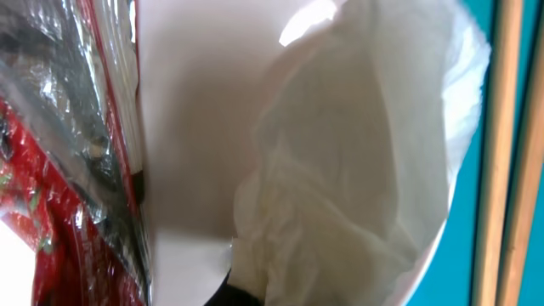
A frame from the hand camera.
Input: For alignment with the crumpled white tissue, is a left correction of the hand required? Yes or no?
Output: no
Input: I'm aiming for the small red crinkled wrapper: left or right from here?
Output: left
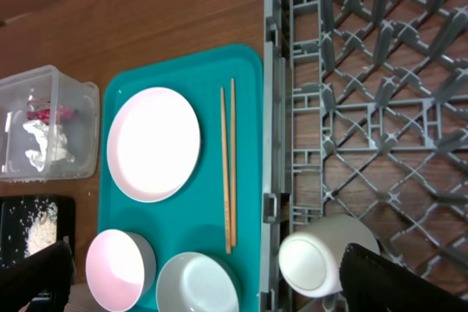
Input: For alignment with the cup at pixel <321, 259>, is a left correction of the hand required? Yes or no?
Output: no
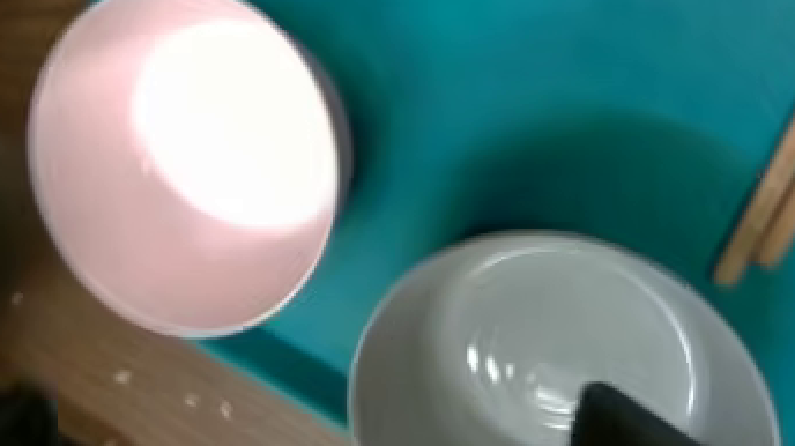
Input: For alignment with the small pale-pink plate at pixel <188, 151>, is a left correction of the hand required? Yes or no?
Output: yes
